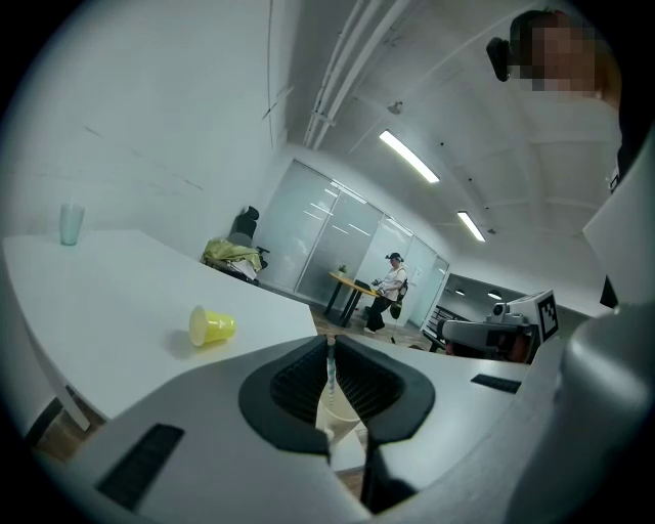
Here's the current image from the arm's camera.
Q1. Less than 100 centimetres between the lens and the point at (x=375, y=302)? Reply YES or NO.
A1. NO

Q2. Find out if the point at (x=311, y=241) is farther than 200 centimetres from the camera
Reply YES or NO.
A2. YES

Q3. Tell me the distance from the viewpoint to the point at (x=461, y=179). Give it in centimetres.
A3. 236.4 centimetres

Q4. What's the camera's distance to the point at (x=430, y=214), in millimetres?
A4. 3431 millimetres

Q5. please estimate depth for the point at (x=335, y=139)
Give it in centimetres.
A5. 255.0 centimetres

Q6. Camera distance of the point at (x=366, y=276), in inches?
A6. 123.8 inches

